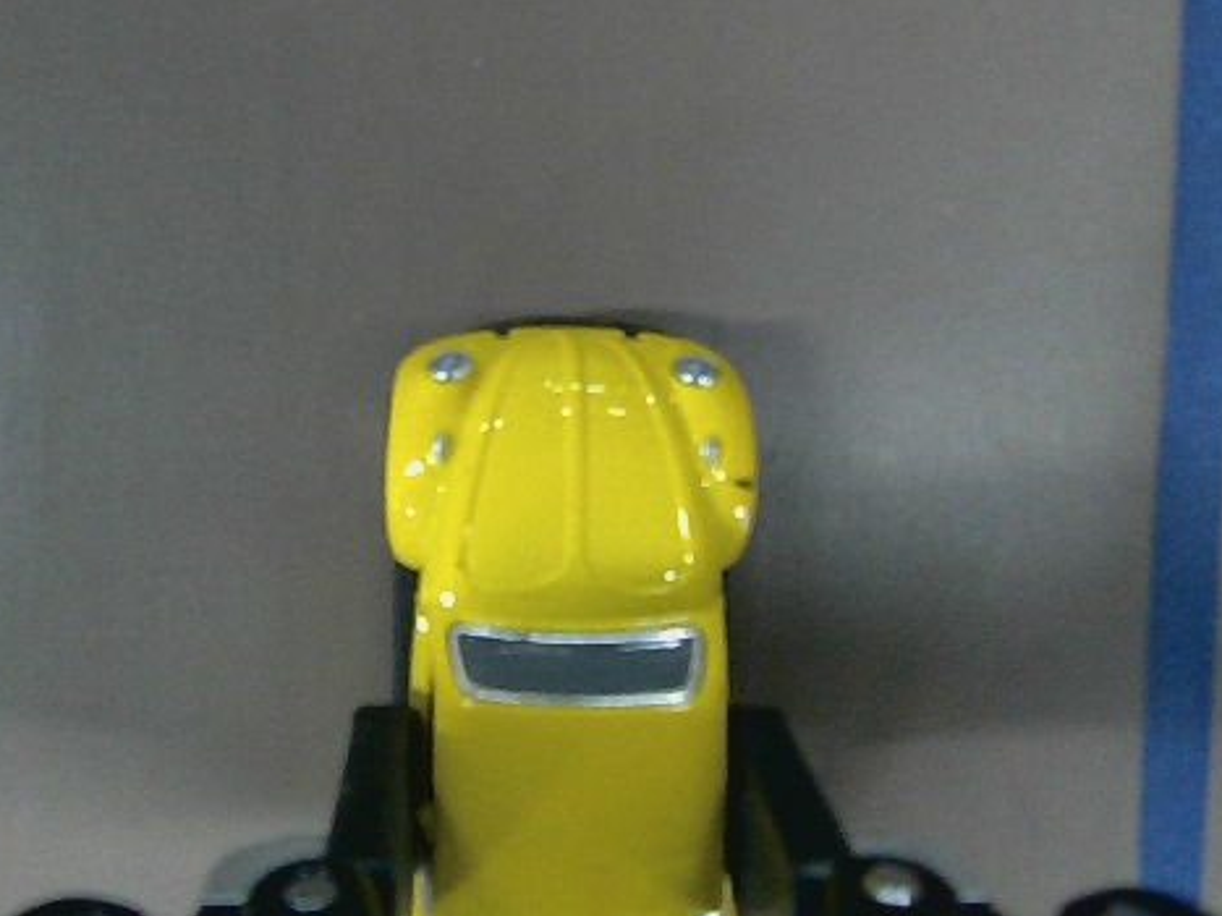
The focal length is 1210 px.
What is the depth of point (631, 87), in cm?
17.1
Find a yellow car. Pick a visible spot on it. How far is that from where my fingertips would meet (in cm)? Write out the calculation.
Where the fingertips would meet: at (579, 769), depth ≈ 16.0 cm
Yellow car: at (569, 461), depth ≈ 14.7 cm
Forward = object depth − fingertip depth = 14.7 − 16.0 = -1.3 cm
Right of the fingertips ≈ -0.2 cm
Down from the fingertips ≈ -4.2 cm
Total distance = √(forward² + right² + down²) = √((-1.3)² + (-0.2)² + (-4.2)²) = 4.4 cm
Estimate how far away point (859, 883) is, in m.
0.113
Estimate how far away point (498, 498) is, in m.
0.146
